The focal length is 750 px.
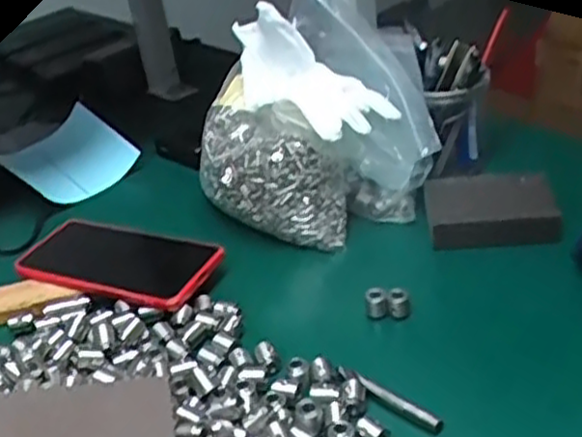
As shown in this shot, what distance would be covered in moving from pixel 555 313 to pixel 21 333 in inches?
15.83

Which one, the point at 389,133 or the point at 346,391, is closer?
the point at 346,391

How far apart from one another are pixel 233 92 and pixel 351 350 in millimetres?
252

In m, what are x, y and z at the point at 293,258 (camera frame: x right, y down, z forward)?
(0.003, 0.035, 0.656)

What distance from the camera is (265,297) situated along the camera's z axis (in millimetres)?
696

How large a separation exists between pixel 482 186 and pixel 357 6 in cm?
19.1

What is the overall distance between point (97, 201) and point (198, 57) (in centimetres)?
36.4

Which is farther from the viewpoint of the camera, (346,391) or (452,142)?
(452,142)

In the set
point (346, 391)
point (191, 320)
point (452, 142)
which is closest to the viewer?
point (346, 391)

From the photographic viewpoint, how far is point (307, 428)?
1.507 ft

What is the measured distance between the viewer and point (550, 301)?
566 mm

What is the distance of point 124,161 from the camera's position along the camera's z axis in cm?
75.7

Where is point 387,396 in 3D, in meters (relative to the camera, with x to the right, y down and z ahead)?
(0.061, 0.113, 0.477)

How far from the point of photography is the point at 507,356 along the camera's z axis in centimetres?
57.5

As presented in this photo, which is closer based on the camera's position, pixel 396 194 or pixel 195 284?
pixel 195 284

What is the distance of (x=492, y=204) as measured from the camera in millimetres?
621

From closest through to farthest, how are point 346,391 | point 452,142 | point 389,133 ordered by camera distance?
point 346,391 < point 389,133 < point 452,142

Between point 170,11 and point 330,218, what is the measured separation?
60.6cm

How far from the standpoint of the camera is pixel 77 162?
772 millimetres

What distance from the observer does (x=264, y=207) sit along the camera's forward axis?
61.6cm

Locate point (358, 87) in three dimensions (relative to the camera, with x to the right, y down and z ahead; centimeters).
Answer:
(5.7, -11.0, 62.9)

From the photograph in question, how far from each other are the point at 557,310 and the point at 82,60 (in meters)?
0.698

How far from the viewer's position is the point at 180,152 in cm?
78.7
